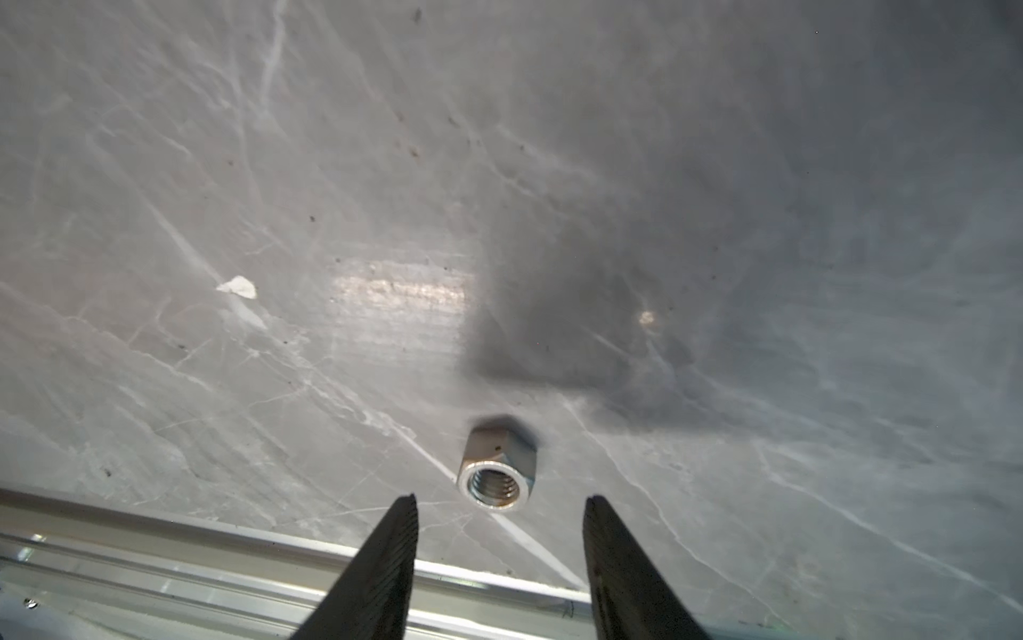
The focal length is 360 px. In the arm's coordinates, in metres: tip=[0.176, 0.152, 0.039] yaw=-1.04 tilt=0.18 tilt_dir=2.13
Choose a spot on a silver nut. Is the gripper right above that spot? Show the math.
Silver nut: pixel (495, 481)
Going straight down, the gripper lands at: (506, 462)
Error right in the picture ≈ -0.003 m
Error up in the picture ≈ -0.011 m
Picture right, in the arm's axes = (cos(yaw), sin(yaw)) = (cos(-1.04), sin(-1.04)) = (0.506, -0.862)
Picture up, in the arm's axes = (-sin(yaw), cos(yaw)) = (0.862, 0.506)
Move = error right * picture right + error up * picture up = -0.003 * (0.506, -0.862) + (-0.011) * (0.862, 0.506) = (-0.011, -0.003) m
New position = tip + move = (0.176, 0.152) + (-0.011, -0.003) = (0.165, 0.149) m
Distance to move = sqrt((-0.011)^2 + (-0.003)^2) = 0.011 m
Lined up (within 0.02 m)? 0.011 < 0.02, so yes
